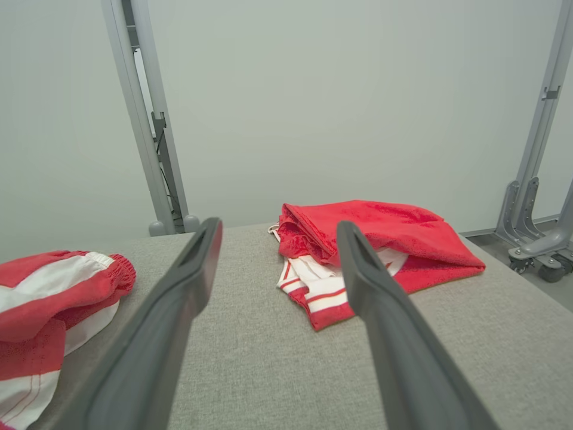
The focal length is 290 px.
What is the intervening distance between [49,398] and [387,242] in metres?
0.292

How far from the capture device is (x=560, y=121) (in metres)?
0.794

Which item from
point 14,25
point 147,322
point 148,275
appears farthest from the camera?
point 14,25

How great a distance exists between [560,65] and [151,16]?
964 mm

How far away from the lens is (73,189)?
26.61 inches

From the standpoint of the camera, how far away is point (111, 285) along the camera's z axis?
0.248 m

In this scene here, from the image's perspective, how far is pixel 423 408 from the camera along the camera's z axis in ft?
0.169

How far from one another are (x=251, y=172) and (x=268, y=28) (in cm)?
30.4

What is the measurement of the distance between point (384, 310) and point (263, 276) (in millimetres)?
245

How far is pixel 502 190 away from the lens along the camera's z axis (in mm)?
879

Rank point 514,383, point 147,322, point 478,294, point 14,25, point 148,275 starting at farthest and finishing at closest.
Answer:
point 14,25
point 148,275
point 478,294
point 514,383
point 147,322

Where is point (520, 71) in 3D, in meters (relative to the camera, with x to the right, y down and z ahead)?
(0.589, -0.360, 0.739)

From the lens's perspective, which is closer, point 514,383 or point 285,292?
point 514,383

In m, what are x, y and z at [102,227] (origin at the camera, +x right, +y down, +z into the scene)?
(-0.461, 0.030, 0.721)

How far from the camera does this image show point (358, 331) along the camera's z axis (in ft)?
0.774

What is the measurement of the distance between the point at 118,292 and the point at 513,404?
32.6cm

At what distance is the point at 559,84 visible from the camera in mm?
747

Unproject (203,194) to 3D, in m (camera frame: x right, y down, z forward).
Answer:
(-0.208, -0.051, 0.742)

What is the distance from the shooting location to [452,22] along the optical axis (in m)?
0.672

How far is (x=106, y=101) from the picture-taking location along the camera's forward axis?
2.039 feet

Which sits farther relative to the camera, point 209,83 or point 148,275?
point 209,83

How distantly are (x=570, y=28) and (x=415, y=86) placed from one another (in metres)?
0.403
